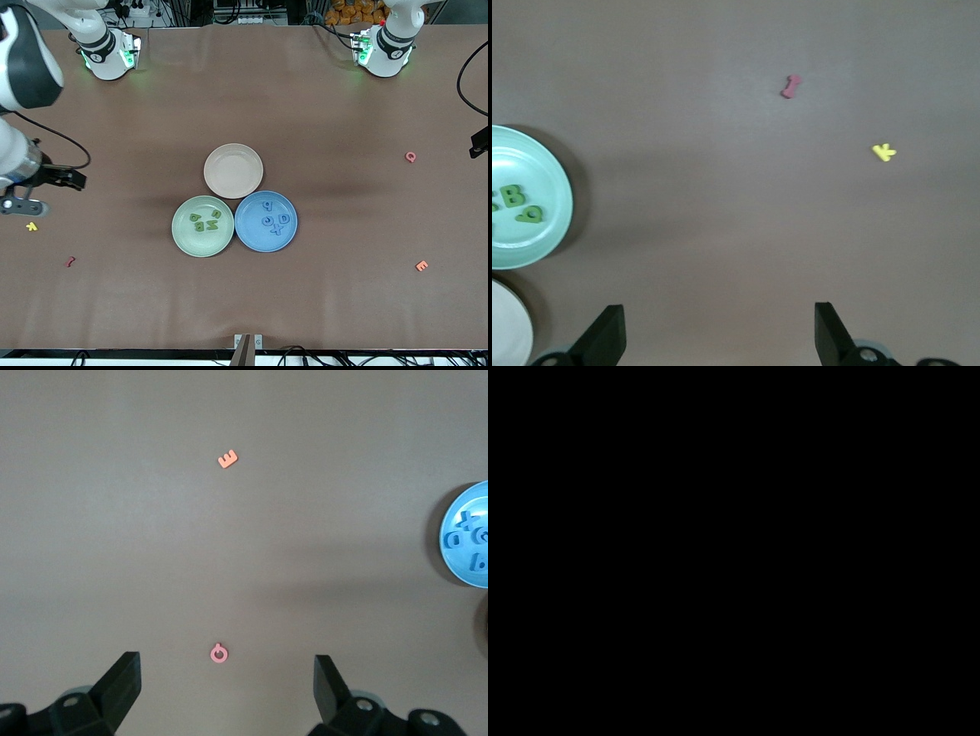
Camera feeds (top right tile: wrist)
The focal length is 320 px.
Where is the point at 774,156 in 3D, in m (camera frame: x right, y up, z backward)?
(0.060, 0.041, -0.491)

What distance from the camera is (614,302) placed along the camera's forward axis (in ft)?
1.646

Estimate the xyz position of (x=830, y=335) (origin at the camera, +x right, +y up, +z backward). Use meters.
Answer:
(0.035, -0.057, -0.117)

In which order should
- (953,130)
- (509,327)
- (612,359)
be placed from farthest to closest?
(953,130) → (509,327) → (612,359)

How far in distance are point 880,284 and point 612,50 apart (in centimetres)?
56.1

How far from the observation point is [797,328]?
21.45 inches

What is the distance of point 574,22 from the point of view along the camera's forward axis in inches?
17.04

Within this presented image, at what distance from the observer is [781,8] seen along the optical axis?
457 mm

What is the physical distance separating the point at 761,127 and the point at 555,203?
0.316 m

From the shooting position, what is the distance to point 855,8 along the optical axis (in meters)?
0.467

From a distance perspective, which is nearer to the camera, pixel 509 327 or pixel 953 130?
pixel 509 327

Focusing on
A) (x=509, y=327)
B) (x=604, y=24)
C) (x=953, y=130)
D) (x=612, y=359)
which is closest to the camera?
(x=612, y=359)

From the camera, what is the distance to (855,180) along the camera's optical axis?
1.676 ft

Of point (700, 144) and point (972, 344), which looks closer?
point (700, 144)

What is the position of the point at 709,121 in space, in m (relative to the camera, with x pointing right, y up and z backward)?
(-0.039, 0.090, -0.472)

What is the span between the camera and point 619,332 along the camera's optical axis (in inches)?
5.53

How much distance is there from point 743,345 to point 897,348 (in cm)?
28.7

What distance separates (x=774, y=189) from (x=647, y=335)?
0.314 metres

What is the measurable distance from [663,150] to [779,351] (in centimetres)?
39.2

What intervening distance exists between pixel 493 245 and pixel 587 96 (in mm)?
251

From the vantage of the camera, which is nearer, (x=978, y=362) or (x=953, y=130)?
(x=953, y=130)

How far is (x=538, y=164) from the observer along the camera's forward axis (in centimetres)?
45.1

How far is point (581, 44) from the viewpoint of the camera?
1.437ft
